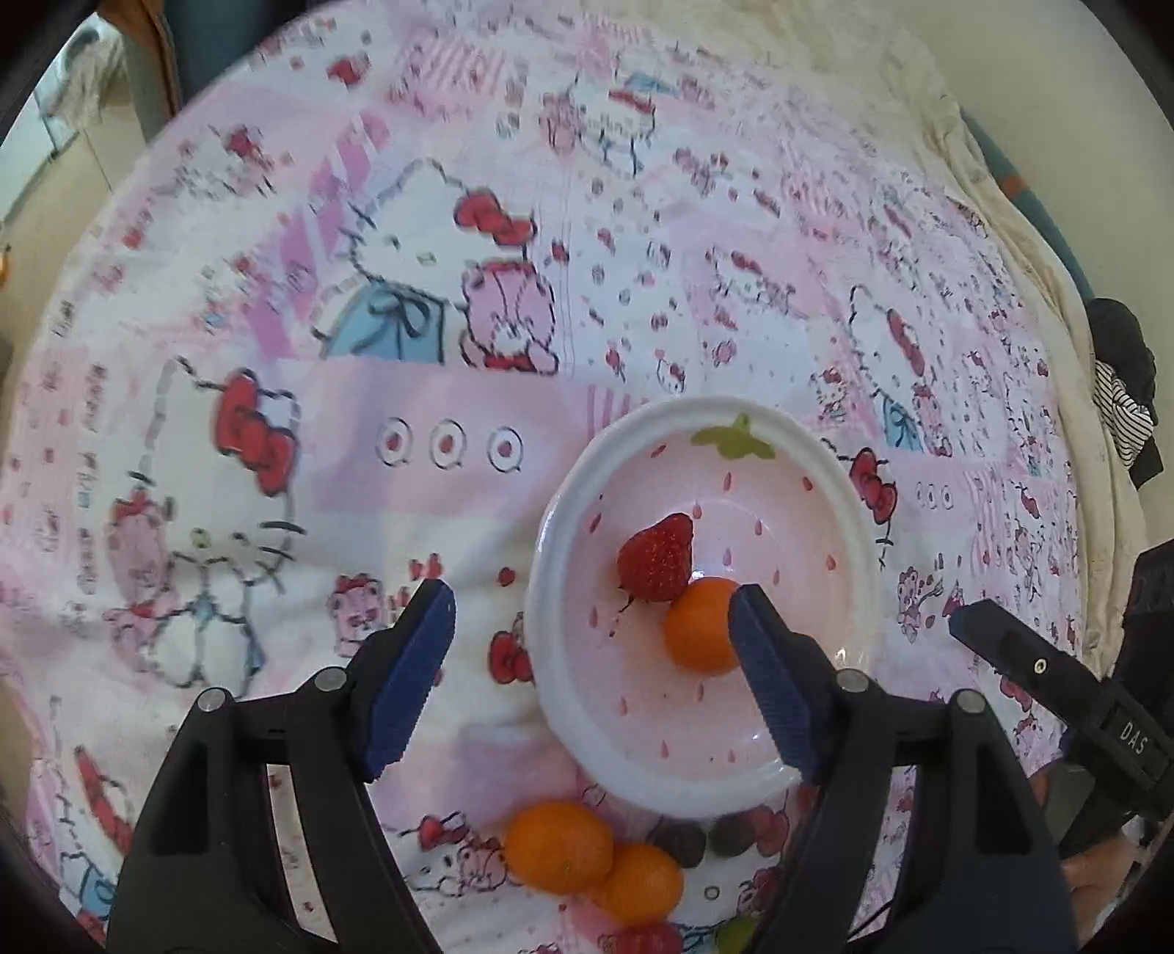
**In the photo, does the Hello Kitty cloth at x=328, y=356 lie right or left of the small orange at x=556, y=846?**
Left.

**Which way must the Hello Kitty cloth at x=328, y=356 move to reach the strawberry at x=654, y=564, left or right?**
Right.

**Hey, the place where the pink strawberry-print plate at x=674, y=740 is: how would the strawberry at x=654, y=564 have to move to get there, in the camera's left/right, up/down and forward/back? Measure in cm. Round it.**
Right 1 cm / down 9 cm / forward 0 cm.

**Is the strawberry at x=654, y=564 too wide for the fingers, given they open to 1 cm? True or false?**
True.

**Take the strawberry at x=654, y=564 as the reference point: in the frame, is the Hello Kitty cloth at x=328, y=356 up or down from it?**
Up.

